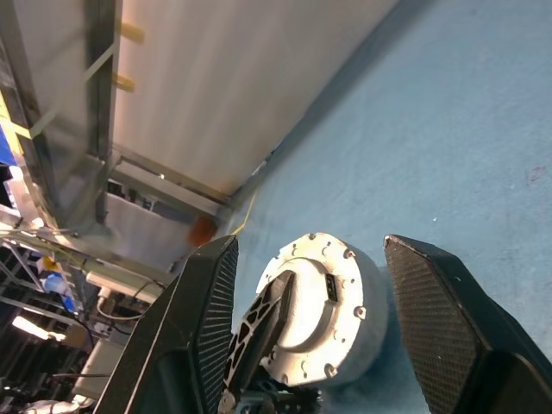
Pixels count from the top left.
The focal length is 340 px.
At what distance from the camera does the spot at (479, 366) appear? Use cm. 6.0
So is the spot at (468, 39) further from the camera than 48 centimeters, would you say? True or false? false
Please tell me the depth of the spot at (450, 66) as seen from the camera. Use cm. 31.5
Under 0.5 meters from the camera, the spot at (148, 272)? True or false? false
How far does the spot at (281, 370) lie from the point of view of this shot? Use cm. 20.5
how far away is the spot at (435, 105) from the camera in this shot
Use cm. 31.0
